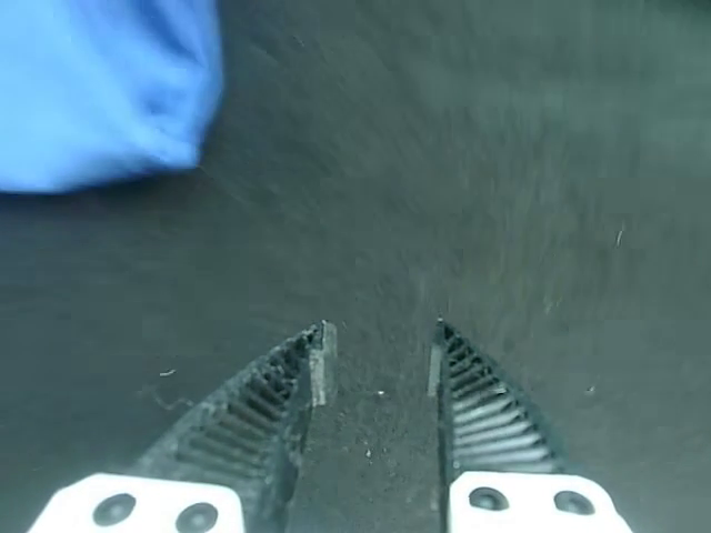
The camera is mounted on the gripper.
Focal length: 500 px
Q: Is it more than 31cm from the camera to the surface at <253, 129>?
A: no
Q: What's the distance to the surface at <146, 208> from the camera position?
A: 18.4cm
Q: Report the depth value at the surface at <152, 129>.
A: 16.9cm
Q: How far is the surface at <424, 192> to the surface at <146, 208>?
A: 10.2cm
